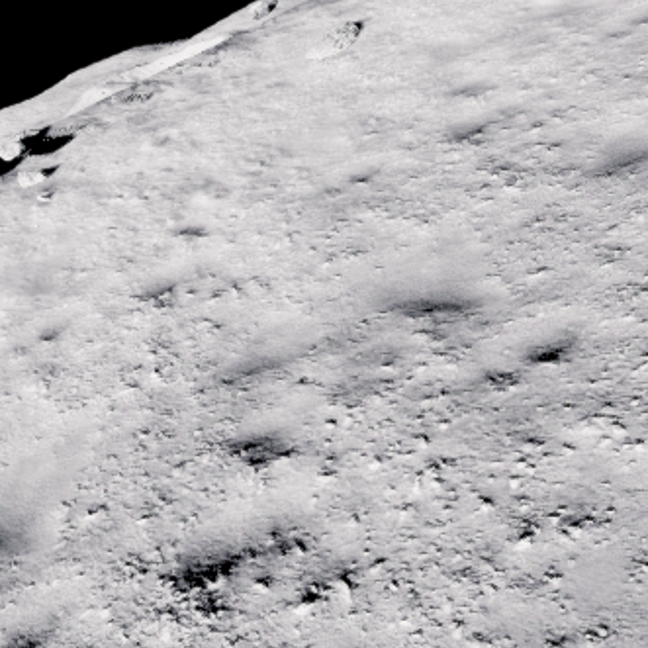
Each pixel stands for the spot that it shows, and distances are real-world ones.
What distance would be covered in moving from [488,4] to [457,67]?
1923 millimetres

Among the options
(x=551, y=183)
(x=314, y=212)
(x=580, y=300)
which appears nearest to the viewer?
(x=580, y=300)

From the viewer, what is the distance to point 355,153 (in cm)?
842

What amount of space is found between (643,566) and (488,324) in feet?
7.99

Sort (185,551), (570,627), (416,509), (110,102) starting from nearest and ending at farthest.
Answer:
(570,627)
(416,509)
(185,551)
(110,102)

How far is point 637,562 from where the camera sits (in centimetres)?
284

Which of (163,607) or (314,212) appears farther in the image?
(314,212)

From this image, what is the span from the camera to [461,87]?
8.63 meters

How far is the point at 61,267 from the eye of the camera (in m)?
8.91

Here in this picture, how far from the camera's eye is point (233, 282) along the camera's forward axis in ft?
23.6

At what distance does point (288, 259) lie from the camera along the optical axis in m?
7.14

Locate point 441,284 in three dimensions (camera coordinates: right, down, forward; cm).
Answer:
(110, -34, 571)

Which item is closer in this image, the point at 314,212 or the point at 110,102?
the point at 314,212

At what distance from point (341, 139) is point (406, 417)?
5.44 meters

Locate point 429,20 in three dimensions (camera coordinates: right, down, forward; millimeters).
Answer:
(1808, -4932, 10699)

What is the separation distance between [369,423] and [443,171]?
3.88 m

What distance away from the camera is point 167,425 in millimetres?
5727

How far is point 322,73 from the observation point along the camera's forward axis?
1096 cm

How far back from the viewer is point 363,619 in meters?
3.29

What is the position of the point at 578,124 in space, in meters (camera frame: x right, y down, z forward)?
(2.85, -2.19, 6.89)

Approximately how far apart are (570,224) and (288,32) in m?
9.57

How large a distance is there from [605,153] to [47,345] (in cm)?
648
